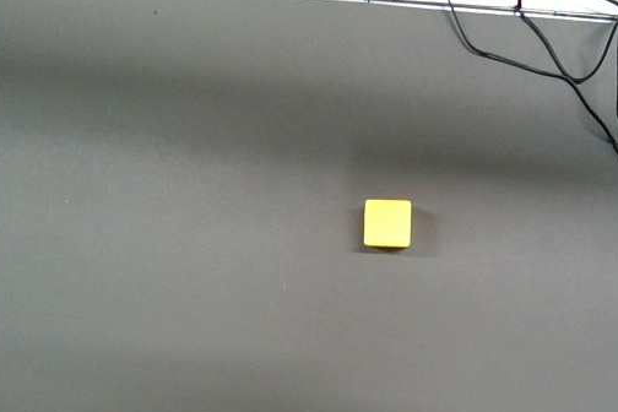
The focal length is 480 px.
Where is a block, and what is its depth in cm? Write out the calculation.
Pixel: (389, 223)
Opposite edges: (388, 199), (388, 250)
Size in pixels = 250 - 199 = 51 px
Physical size: about 5.6 cm
Depth = focal length * physical size / size in pixels = 480 * 5.6 / 51 = 52.7 cm
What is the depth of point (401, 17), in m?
0.556
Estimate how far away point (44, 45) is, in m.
0.572
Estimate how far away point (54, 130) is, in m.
0.574
